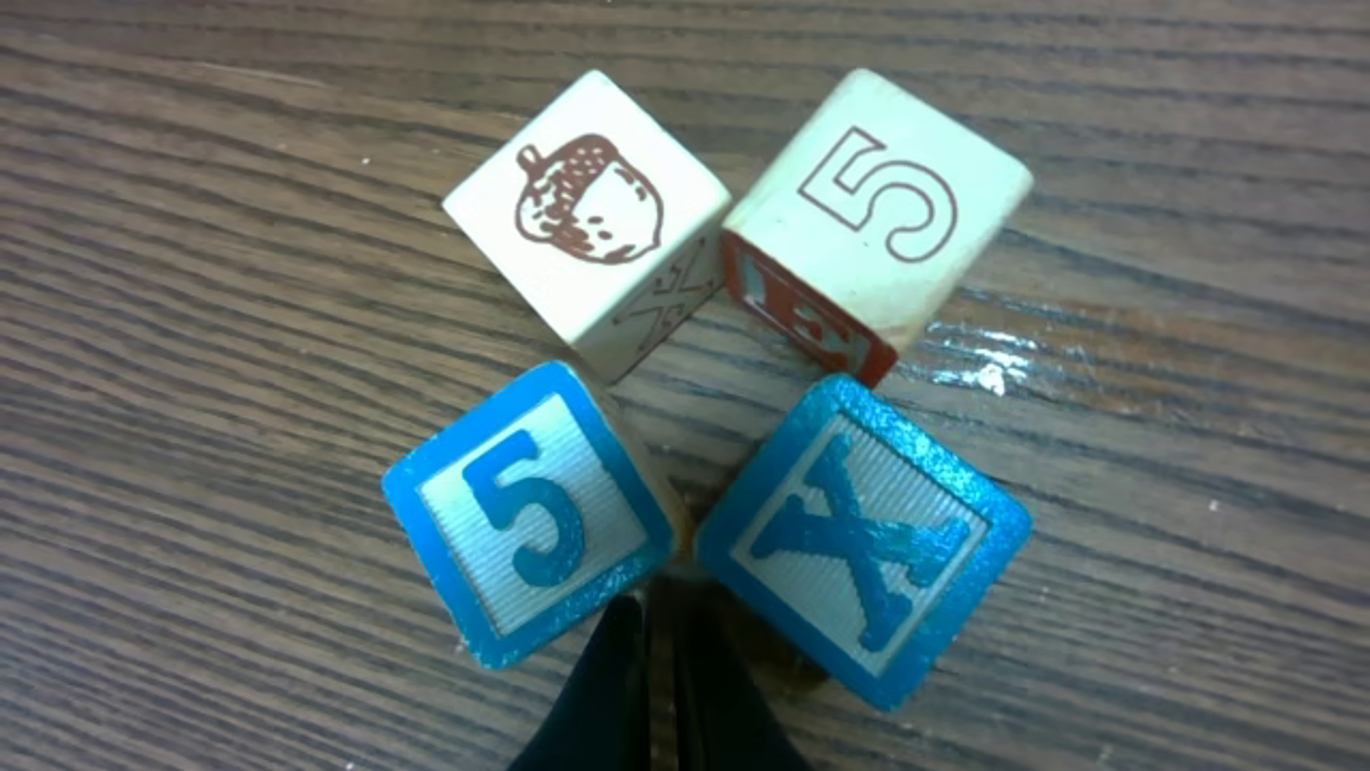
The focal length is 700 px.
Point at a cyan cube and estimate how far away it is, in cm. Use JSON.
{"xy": [863, 536], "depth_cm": 8.4}
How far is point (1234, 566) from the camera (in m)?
0.11
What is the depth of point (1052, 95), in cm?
12.4
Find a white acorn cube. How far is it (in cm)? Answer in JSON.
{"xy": [591, 204], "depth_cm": 9.6}
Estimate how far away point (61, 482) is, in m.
0.13
